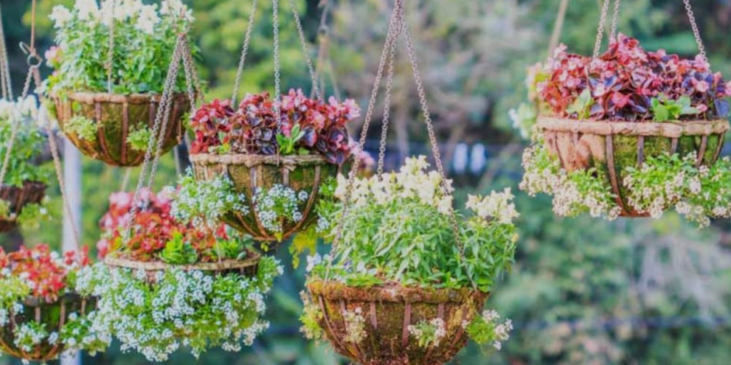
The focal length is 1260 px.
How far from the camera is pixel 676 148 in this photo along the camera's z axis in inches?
123

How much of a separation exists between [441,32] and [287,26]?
161 centimetres

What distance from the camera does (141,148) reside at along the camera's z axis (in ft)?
12.8

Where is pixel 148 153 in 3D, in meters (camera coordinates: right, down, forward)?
(-0.62, -0.08, 3.58)

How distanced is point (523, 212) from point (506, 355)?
1218 millimetres

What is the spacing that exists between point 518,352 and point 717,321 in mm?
1645

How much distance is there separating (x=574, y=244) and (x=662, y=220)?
2.46 ft

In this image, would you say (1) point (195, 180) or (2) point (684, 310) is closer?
(1) point (195, 180)

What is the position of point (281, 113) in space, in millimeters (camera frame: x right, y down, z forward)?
(-226, -185, 3384)

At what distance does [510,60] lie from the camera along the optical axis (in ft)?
34.6

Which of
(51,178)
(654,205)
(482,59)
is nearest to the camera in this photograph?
(654,205)

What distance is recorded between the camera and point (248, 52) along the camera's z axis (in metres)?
9.17

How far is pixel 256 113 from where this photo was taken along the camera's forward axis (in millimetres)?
3347

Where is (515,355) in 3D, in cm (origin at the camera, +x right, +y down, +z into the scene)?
(127, 145, 1059)

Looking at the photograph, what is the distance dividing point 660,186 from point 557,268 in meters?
7.30

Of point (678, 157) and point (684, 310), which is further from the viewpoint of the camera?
point (684, 310)

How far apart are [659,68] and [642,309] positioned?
7.49 meters

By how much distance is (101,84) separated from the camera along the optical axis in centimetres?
393

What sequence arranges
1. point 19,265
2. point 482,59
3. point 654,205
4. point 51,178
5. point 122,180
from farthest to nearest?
point 482,59, point 122,180, point 51,178, point 19,265, point 654,205

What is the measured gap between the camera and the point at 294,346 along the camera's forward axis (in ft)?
32.3

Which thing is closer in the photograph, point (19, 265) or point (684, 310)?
point (19, 265)

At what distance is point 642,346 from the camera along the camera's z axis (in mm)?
10632

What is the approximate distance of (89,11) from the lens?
399 centimetres
